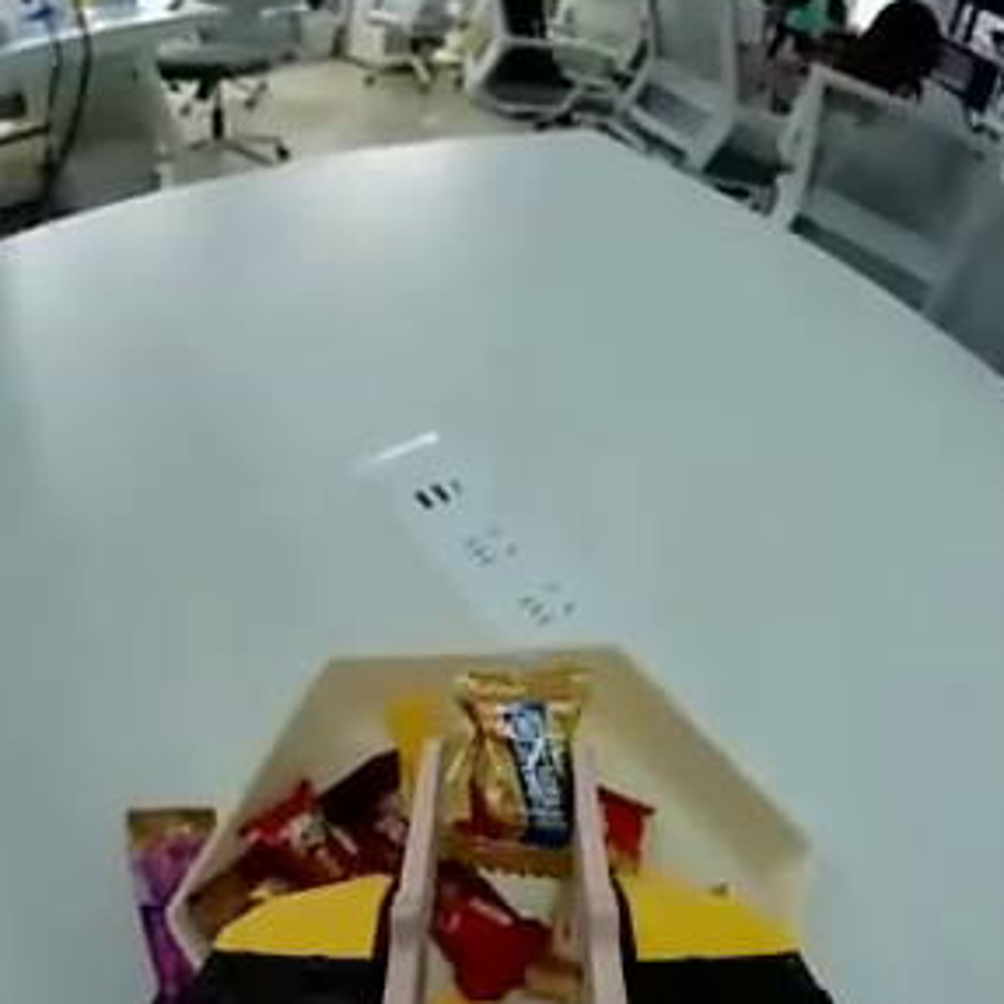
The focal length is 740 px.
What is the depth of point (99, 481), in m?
0.347
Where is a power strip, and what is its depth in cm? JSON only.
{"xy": [515, 575], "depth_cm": 35.0}
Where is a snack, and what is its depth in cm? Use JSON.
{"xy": [522, 715], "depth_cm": 14.3}
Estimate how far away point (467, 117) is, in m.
3.244
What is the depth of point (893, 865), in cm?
27.1
